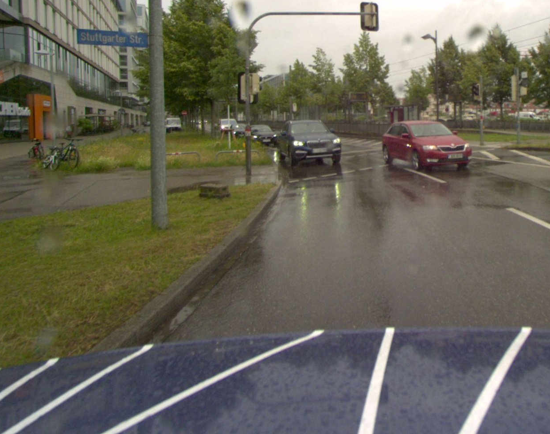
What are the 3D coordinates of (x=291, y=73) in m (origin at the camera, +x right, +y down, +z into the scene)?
(1.99, -17.54, 49.24)

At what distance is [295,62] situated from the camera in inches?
1915

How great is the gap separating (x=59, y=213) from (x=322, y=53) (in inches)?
1376

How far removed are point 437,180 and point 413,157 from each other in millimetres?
1735

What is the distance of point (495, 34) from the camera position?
42415mm

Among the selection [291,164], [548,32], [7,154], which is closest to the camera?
[291,164]

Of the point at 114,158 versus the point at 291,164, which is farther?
the point at 114,158

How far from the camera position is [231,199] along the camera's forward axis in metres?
9.35

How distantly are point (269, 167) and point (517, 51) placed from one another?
4215 centimetres

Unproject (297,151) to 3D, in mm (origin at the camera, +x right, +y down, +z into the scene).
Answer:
(848, -2258, 14448)

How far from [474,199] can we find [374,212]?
80.3 inches

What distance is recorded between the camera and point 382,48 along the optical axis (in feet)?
94.4

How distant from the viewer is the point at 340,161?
14958 mm

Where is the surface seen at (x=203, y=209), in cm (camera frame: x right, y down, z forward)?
(-123, -19, 862)

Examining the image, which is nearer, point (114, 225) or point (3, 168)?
point (114, 225)

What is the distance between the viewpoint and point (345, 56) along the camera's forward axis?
30.3 m

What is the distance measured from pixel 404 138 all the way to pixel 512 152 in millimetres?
6104

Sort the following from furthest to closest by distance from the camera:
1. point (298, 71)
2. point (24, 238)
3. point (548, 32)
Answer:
1. point (298, 71)
2. point (548, 32)
3. point (24, 238)

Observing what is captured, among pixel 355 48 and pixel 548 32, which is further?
pixel 548 32

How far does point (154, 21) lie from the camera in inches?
227

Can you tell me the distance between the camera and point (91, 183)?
13440mm

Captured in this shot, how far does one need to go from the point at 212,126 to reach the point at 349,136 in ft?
35.0

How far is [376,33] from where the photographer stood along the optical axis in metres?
12.5
